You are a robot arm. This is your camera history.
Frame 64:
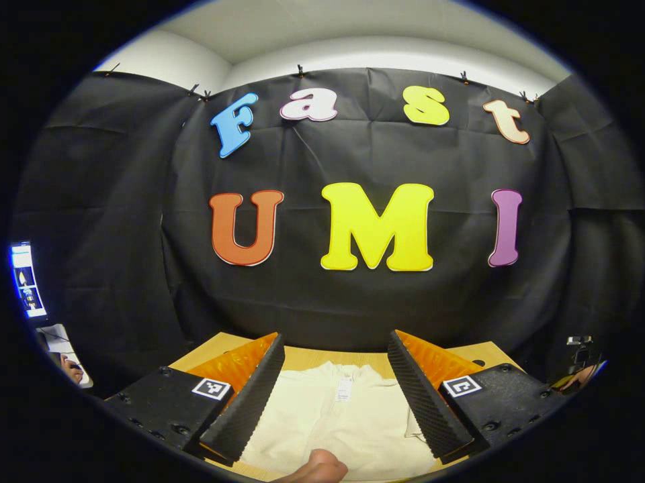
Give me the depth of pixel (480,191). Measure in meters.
about 0.536 m
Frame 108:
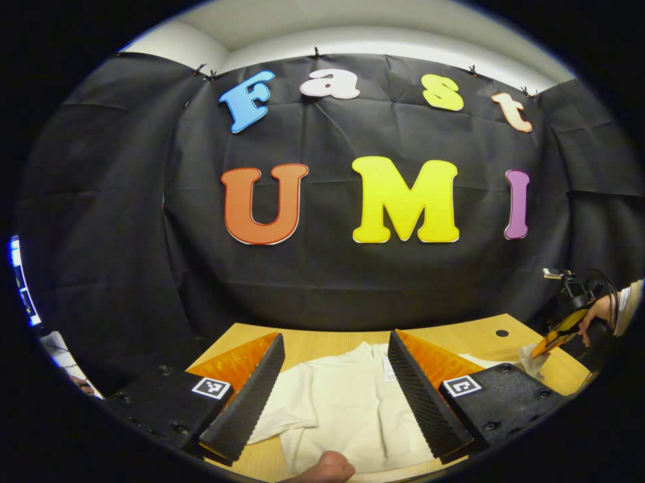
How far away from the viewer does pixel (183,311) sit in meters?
about 0.729 m
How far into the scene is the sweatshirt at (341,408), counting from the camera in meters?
about 0.300 m
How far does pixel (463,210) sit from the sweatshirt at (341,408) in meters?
about 0.693 m
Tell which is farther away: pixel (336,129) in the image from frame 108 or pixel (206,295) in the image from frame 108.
pixel (206,295) in the image from frame 108
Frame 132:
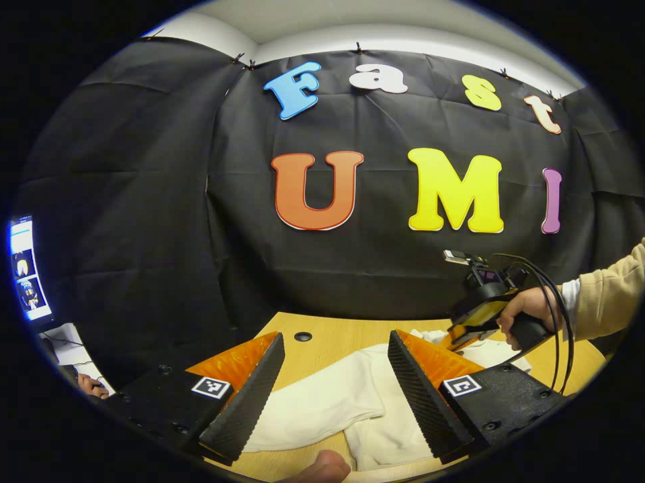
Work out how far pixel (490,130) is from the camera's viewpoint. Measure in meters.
about 0.491 m
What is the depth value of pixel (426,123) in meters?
about 0.555 m
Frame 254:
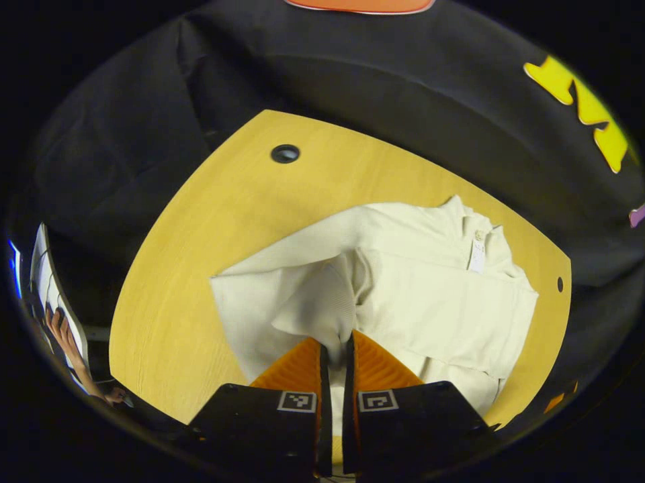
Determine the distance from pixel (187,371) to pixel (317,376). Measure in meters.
about 0.262 m
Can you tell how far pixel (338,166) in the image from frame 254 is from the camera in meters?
about 0.364 m
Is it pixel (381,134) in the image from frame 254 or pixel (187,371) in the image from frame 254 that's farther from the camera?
pixel (381,134) in the image from frame 254
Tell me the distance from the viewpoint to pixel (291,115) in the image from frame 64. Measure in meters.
about 0.674 m
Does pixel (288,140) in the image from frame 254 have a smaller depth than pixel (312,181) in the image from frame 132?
yes
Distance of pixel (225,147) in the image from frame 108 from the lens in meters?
about 0.688 m
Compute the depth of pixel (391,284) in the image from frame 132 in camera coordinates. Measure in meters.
about 0.654 m
